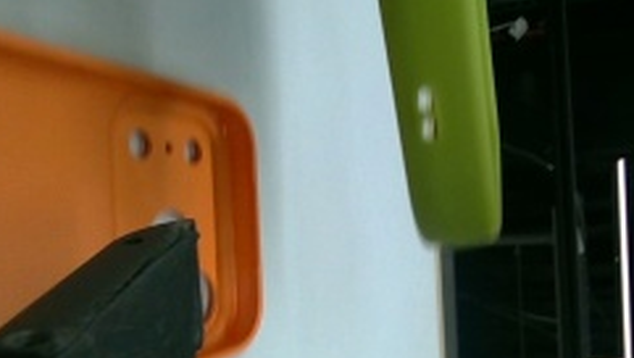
depth of point (577, 1)
In cm, please. Answer: The image puts point (577, 1) at a depth of 138.4cm.
Give the depth of point (48, 38) relative to the camera. In cm, please. Answer: The z-distance from the camera to point (48, 38) is 13.5cm.
Guess how far point (311, 282) is from the lens. In cm, please. Answer: From the viewpoint of this photo, point (311, 282) is 23.8cm away.
How far does the camera sit from point (485, 348), in cm? Answer: Point (485, 348) has a depth from the camera of 167.9cm.
